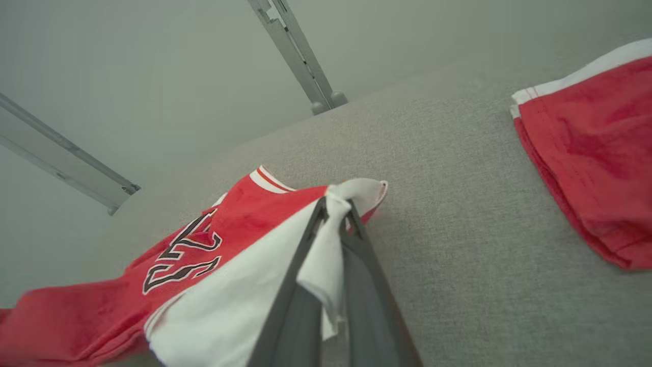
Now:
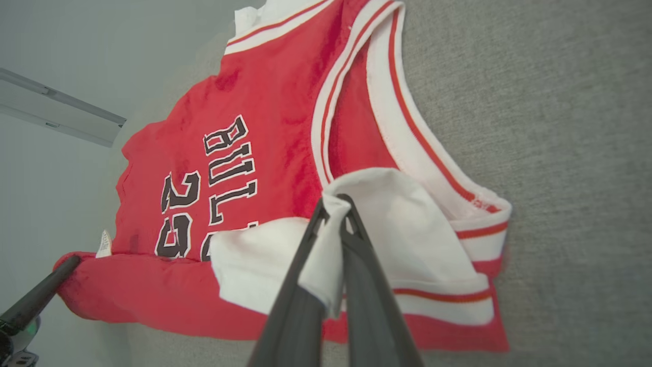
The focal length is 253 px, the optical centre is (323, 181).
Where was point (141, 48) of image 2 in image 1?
[164, 138]
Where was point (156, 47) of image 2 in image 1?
[176, 139]
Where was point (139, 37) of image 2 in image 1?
[165, 130]
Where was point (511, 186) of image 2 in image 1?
[420, 293]
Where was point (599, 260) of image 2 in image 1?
[467, 345]
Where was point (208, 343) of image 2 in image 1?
out of view
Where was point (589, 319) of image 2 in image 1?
out of view
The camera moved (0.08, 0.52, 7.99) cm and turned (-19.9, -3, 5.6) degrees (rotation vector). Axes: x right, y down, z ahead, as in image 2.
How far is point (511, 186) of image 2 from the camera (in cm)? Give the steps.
Same point in image 1: (420, 293)
Lens distortion: small
Corrected for the turn = (420, 293) rotated by (19.9, 3, -5.6) degrees = (433, 190)
Shift in x = 433 - 511 = -78 px
Pixels from centre = 433 - 323 = 110 px
Depth = (focal length * move right - pixels from centre * move ahead) / shift = (253 * 0.08 - 110 * 7.99) / (-78) = (20.24 - 878.9) / (-78) = -858.66 / (-78) = 11.0 cm
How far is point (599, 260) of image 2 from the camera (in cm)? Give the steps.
Same point in image 1: (467, 345)
Lens distortion: too large to triangulate
Depth by eye ≈ 8.7 cm
